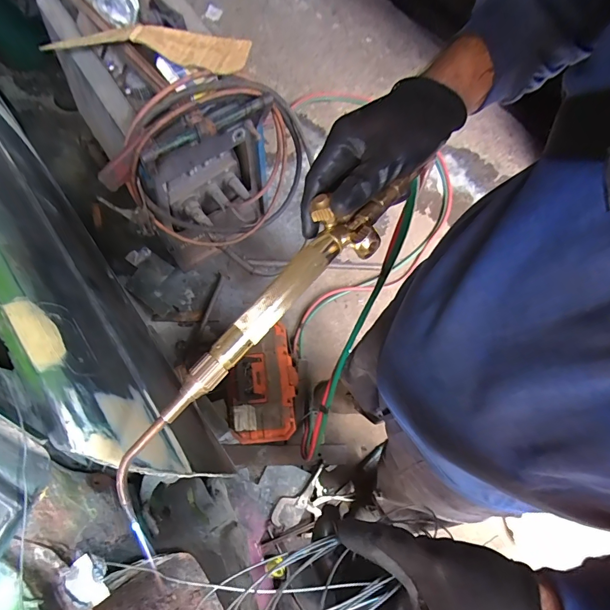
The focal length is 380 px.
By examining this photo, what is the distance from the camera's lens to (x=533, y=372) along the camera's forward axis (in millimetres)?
260

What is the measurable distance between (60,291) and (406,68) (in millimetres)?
2140

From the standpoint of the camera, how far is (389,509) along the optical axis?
0.837 metres

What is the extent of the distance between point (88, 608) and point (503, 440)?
363mm

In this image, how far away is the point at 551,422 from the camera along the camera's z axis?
0.260 meters

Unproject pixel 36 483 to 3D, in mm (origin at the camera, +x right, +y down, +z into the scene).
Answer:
(-215, 143, 270)

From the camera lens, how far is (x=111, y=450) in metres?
0.321

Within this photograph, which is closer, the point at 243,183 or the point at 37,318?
the point at 37,318

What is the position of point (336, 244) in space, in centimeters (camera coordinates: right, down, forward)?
(2.6, -5.1, 36.6)

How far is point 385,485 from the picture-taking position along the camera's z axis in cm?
79.0

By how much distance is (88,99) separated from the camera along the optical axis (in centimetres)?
103.6

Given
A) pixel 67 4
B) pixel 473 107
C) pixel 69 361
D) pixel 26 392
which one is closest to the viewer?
pixel 26 392

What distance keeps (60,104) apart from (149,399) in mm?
1877

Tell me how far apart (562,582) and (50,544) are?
0.388 m

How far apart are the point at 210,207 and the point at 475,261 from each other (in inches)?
44.22

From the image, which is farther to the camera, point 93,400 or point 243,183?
point 243,183

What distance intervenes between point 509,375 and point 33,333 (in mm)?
417

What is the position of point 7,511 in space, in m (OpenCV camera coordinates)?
(-0.225, 0.156, 0.251)

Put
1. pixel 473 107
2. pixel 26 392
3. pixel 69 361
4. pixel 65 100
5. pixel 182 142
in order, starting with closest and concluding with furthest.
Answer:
1. pixel 26 392
2. pixel 69 361
3. pixel 473 107
4. pixel 182 142
5. pixel 65 100

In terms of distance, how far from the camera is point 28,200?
524 mm

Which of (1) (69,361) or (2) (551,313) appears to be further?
(1) (69,361)

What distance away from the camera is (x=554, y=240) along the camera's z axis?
0.834ft

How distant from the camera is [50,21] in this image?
3.203ft
